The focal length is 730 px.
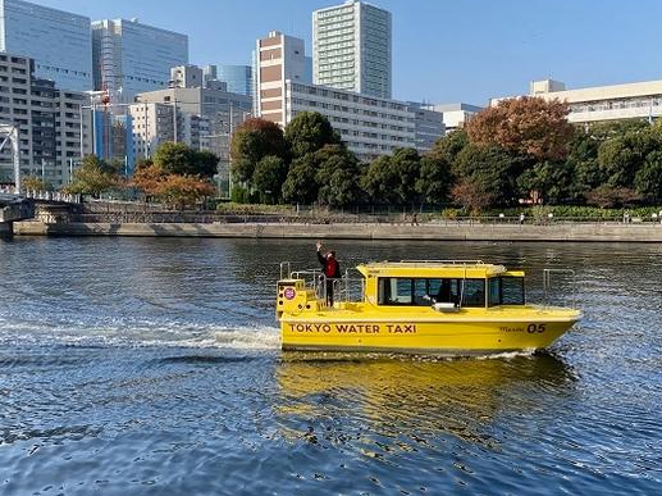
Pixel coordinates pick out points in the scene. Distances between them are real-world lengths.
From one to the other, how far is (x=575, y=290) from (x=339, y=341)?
61.4 feet

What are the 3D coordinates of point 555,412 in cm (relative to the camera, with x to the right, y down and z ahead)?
(493, 361, 1574)

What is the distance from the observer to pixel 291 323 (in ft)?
69.0

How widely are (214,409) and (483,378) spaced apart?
6806 mm

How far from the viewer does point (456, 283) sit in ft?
68.7

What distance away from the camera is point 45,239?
8249 centimetres

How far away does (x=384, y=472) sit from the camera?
40.9 ft

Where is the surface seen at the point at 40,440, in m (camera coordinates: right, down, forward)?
(-5.61, 3.73, 14.57)

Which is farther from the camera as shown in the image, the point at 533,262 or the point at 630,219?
the point at 630,219

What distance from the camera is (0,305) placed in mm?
31276

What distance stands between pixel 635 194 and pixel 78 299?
62.0 metres

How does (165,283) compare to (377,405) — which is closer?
(377,405)

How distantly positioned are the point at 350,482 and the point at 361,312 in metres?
9.27

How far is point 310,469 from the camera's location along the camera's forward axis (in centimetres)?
1271

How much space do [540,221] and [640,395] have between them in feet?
200

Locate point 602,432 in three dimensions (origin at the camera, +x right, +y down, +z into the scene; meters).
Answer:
(5.43, 3.69, 14.22)

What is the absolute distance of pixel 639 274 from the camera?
41.3 m

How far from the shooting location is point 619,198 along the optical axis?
77.2 m

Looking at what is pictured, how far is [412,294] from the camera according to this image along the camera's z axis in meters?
21.2

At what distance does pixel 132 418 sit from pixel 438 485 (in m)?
7.16

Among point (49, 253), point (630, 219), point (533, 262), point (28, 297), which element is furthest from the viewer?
point (630, 219)

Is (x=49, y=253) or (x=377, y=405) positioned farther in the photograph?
(x=49, y=253)

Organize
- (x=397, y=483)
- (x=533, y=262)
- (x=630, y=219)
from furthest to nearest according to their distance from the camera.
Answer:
(x=630, y=219)
(x=533, y=262)
(x=397, y=483)
